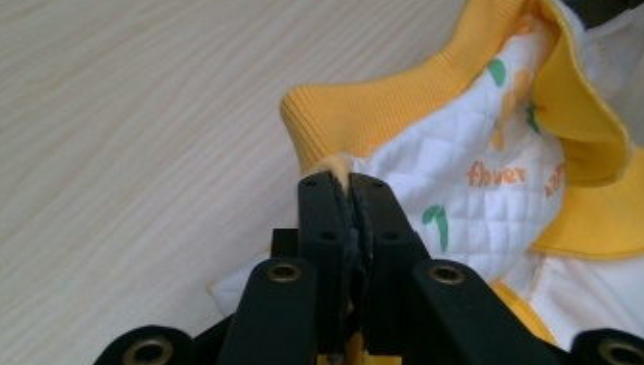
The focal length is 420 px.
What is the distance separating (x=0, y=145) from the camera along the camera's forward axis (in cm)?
21.4

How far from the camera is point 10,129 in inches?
8.63

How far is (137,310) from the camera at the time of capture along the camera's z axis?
0.175 m

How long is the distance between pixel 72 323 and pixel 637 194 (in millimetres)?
273

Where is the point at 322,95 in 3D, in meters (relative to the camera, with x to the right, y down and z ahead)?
(0.000, -0.024, 0.115)

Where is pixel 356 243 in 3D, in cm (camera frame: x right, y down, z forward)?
(0.7, 1.3, 8.8)

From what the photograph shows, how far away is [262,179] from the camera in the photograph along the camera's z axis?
214 millimetres

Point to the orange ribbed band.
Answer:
(398, 102)

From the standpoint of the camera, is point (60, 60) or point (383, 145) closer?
point (383, 145)

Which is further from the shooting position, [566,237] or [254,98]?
[254,98]

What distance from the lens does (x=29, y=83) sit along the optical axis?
23.8 cm

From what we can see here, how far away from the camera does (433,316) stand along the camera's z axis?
6.3 centimetres

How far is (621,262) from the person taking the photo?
203mm

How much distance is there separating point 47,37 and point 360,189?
263 millimetres

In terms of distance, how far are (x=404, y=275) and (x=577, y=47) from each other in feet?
0.355

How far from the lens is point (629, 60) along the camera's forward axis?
17.8 cm

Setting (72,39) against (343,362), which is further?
(72,39)

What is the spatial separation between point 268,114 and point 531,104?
0.444ft
